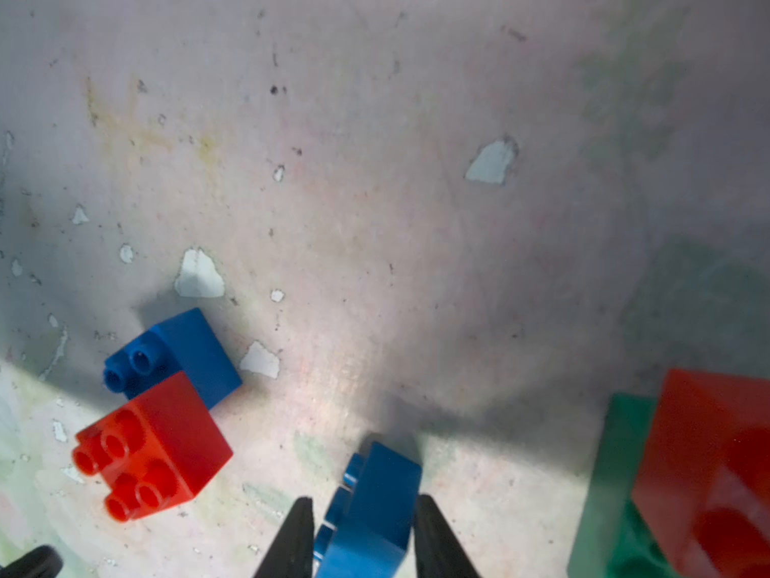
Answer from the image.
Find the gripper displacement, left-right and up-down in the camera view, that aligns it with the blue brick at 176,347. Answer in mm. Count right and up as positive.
[-58, 28]
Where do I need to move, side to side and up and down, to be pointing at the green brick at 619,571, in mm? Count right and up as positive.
[67, -6]
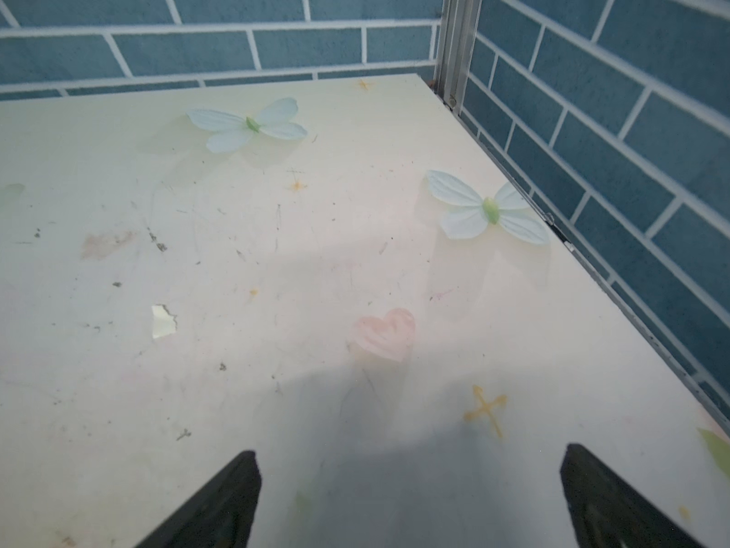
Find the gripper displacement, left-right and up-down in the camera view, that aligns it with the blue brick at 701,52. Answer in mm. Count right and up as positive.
[189, 122]
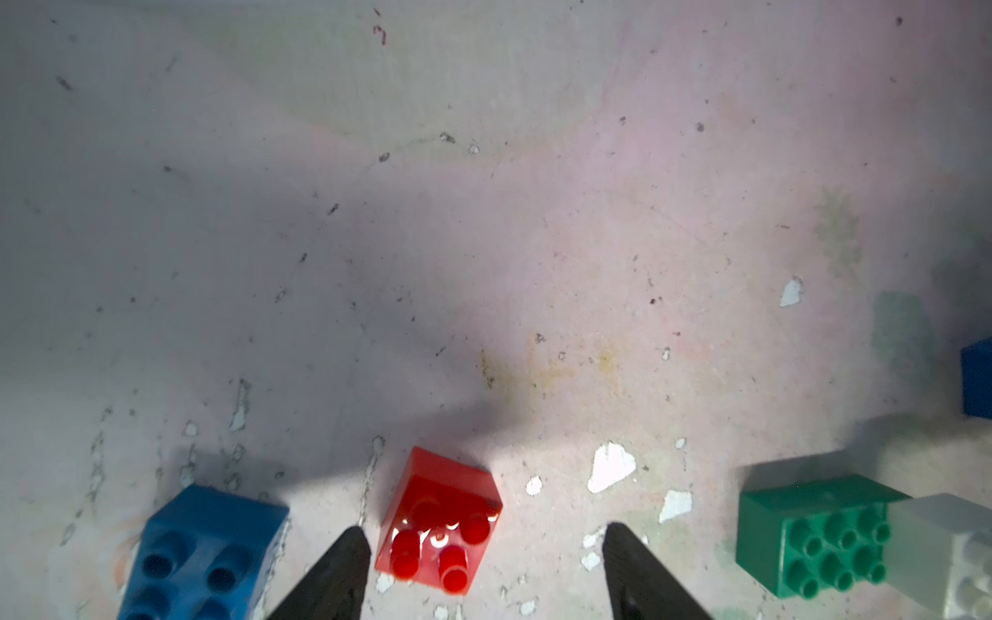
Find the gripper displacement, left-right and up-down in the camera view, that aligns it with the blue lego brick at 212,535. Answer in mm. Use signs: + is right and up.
[-76, -3]
